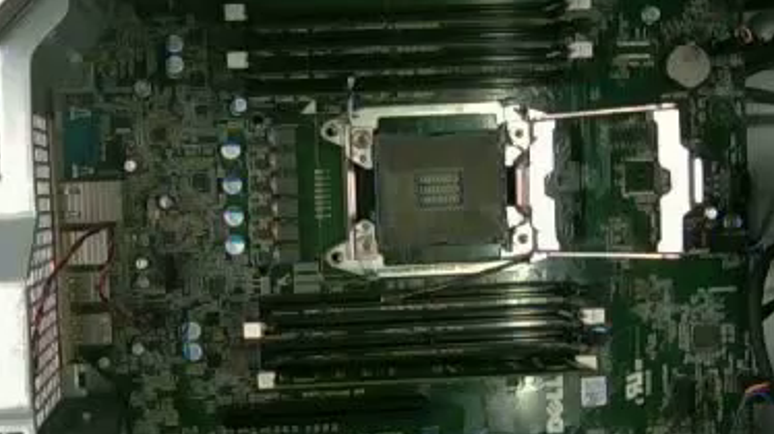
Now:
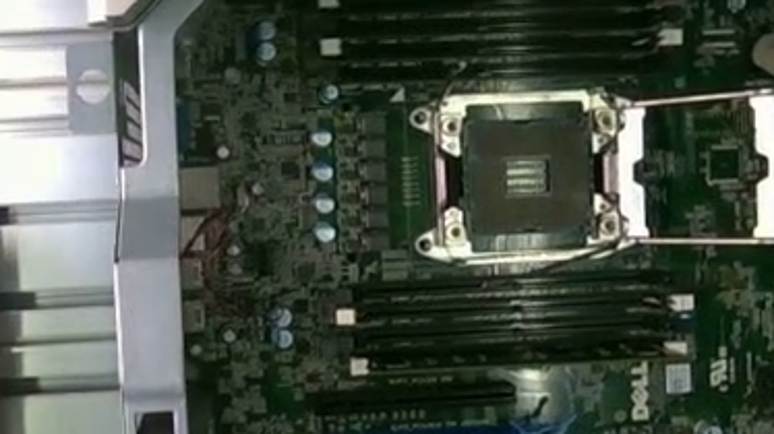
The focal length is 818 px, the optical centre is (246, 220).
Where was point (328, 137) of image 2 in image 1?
[236, 149]
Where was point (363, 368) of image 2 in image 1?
[270, 382]
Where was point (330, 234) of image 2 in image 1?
[239, 247]
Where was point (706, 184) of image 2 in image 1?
[622, 197]
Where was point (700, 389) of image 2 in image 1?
[615, 402]
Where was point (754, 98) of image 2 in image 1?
[657, 112]
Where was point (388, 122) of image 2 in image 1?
[298, 135]
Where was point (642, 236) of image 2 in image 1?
[553, 249]
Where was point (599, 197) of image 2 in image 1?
[512, 209]
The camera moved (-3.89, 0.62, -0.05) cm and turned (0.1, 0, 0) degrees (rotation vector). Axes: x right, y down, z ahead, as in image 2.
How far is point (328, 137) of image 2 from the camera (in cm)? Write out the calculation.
Match in image 1: (236, 149)
Lens distortion: small
Corrected for the turn = (236, 149) rotated by (-0.1, 0, 0) degrees = (236, 150)
Shift in x = 236 - 328 = -92 px
Pixels from centre = 236 - 246 = -10 px
Depth = (focal length * move right - pixels from centre * move ahead) / shift = (818 * (-3.89) - (-10) * (-0.05)) / (-92) = (-3182.02 - 0.5) / (-92) = -3182.52 / (-92) = 34.6 cm
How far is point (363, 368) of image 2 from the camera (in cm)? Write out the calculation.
Match in image 1: (270, 382)
Lens distortion: small
Corrected for the turn = (270, 382) rotated by (-0.1, 0, 0) degrees = (270, 383)
Shift in x = 270 - 363 = -93 px
Pixels from centre = 270 - 246 = 24 px
Depth = (focal length * move right - pixels from centre * move ahead) / shift = (818 * (-3.89) - 24 * (-0.05)) / (-93) = (-3182.02 - (-1.2)) / (-93) = -3180.82 / (-93) = 34.2 cm
